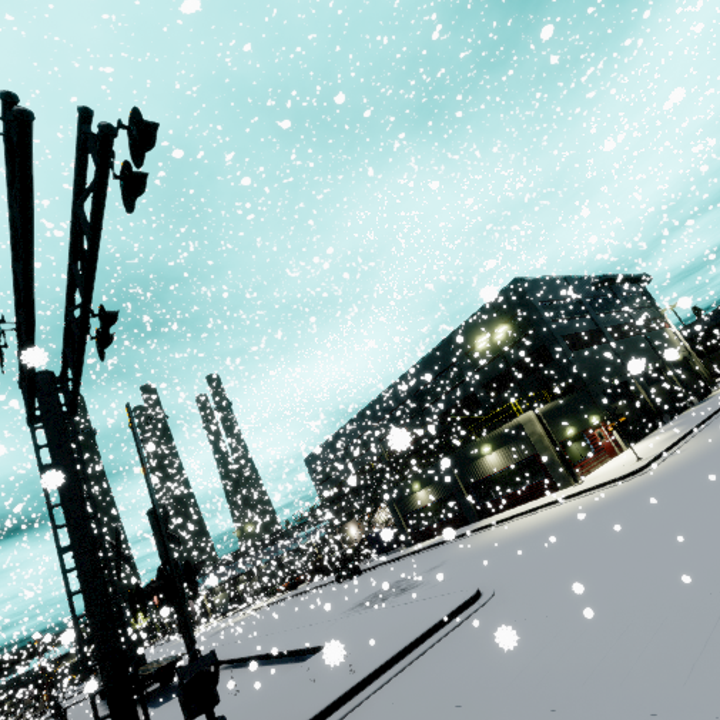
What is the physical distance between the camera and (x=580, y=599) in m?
9.21

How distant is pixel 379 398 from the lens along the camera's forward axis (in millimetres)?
50617

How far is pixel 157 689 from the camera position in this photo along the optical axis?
2915cm

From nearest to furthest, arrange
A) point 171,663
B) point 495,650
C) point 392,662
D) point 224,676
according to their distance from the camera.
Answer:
1. point 495,650
2. point 392,662
3. point 224,676
4. point 171,663

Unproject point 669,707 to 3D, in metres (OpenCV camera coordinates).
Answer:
(3.43, 3.86, 4.88)

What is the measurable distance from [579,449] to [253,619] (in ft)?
118

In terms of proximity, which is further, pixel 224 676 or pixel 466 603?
pixel 224 676

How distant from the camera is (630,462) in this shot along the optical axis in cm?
2372

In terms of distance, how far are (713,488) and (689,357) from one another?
42843mm

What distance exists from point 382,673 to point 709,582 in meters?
6.95

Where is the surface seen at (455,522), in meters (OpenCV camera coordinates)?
(7.18, 12.23, 33.62)

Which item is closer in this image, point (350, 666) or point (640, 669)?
point (640, 669)

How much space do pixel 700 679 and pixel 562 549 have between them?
941 centimetres

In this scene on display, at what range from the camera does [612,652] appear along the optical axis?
21.6 feet

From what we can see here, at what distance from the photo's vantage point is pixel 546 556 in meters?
14.0

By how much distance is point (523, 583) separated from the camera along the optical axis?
1227cm

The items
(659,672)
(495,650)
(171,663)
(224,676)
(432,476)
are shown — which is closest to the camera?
(659,672)

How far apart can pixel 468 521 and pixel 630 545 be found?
74.5 ft

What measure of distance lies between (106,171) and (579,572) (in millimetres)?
12516

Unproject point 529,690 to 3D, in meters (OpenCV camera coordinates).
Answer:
(2.54, 4.96, 6.64)

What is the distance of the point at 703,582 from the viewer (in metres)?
7.38

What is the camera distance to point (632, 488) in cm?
1822

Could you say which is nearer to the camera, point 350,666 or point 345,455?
point 350,666
